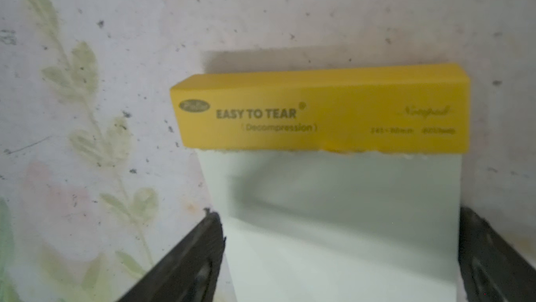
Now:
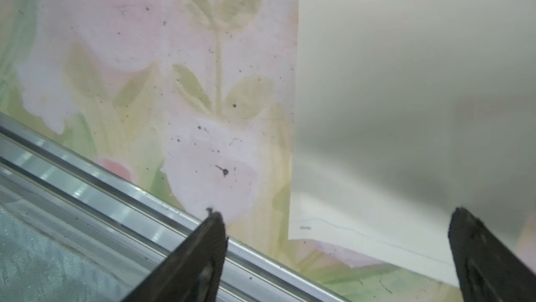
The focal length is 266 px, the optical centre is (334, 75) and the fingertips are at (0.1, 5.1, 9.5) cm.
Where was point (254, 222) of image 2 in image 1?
out of view
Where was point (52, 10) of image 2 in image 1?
[21, 225]
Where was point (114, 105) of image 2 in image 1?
[83, 288]
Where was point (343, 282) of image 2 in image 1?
out of view
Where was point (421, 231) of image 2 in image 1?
out of view
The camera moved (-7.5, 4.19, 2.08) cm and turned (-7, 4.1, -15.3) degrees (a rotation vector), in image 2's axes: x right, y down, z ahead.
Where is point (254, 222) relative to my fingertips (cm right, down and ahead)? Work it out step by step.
Match in image 1: out of view, so can't triangulate
Depth by eye: about 15.0 cm
Right of the camera: about -4.5 cm
Down from the camera: about 7.7 cm
From the fingertips = (right, down, depth) - fingertips = (-4.5, 7.7, 15.0) - (0.1, 5.1, 9.5) = (-4.6, 2.6, 5.5) cm
If I closed now, would that point be between the fingertips? no
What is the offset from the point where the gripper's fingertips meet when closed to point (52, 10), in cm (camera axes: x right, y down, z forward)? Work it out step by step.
Match in image 1: (21, 225)
Lens distortion: small, but non-square pixels can throw off triangulation
Depth by eye: about 13.4 cm
Right of the camera: about -14.3 cm
Down from the camera: about -3.1 cm
From the fingertips = (right, down, depth) - fingertips = (-14.3, -3.1, 13.4) - (0.1, 5.1, 9.5) = (-14.4, -8.2, 3.9) cm
If I closed now, would that point be between the fingertips? no
